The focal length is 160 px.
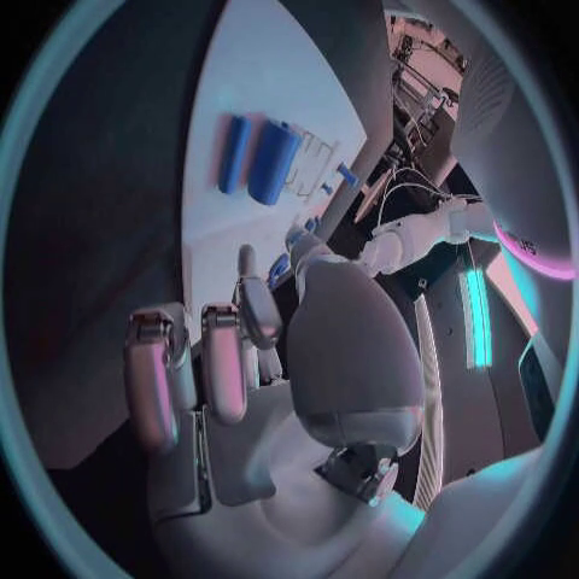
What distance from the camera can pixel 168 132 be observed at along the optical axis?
0.07 metres

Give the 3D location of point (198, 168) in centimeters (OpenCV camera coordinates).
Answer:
(-6.5, -7.1, 9.7)

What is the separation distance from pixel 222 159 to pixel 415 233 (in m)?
0.48

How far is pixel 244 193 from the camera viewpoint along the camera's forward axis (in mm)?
154

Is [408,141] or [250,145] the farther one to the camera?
[408,141]

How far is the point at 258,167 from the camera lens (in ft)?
0.41

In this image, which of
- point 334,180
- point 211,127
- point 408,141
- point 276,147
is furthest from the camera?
point 408,141

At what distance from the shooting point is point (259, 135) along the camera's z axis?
0.12 metres

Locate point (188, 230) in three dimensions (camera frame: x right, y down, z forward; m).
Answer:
(-0.088, -0.041, 0.127)

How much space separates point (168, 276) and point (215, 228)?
2.49 inches

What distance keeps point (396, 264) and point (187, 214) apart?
19.06 inches

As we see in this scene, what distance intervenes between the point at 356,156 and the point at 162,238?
0.42 meters

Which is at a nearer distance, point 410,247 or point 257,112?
point 257,112

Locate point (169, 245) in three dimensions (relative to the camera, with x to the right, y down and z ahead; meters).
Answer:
(-0.103, -0.030, 0.120)

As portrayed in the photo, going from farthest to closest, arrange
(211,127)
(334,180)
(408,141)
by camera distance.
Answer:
(408,141) → (334,180) → (211,127)

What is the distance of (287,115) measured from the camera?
0.12 metres

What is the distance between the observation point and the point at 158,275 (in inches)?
5.00

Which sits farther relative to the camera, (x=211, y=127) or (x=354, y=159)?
(x=354, y=159)

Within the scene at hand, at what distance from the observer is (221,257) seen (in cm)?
19.7

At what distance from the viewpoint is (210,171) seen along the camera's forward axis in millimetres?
107

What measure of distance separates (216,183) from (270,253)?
208mm

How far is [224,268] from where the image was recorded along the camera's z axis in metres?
0.22

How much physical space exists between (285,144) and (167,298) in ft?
0.57
